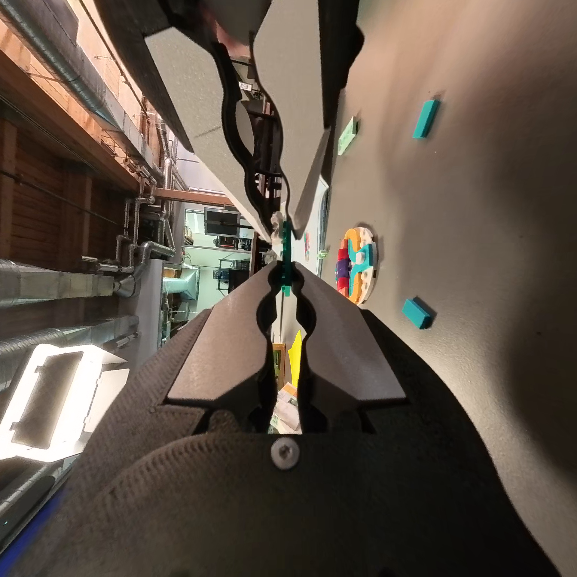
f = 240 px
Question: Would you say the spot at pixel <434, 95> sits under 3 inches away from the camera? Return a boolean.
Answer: false

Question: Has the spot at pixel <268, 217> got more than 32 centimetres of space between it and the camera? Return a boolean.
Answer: false

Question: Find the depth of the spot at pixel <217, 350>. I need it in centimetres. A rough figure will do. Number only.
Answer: 8

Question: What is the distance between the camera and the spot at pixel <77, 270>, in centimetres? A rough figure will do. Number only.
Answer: 357

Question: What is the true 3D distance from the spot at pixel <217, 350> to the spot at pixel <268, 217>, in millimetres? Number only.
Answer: 91

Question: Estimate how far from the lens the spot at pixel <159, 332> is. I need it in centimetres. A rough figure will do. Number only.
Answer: 497

